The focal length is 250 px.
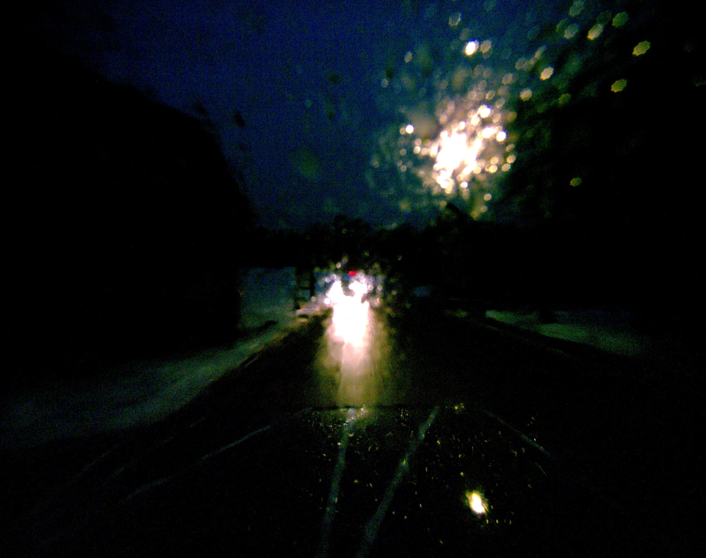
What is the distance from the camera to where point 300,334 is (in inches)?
308

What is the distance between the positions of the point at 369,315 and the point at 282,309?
16.7 feet

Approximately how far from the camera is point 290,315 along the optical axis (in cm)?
1103

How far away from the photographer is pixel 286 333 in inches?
305

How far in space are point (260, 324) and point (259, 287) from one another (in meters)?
12.5

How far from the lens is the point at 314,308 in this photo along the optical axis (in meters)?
13.8

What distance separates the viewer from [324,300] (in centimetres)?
1778

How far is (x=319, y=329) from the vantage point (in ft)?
28.1

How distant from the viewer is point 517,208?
7.47 meters

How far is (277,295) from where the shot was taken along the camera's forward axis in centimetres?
1867

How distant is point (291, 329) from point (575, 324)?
10.1 meters

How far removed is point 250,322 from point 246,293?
841 centimetres

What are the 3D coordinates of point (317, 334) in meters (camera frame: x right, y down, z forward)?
(-1.14, 1.65, 7.71)

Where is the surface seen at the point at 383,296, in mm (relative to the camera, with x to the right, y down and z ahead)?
(2470, 1237, 21112)

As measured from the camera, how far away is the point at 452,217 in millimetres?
26038

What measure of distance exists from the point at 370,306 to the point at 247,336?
7.32 metres

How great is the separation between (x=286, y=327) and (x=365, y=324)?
2752 millimetres

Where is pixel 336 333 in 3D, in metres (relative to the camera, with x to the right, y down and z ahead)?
(-0.57, 1.63, 7.83)
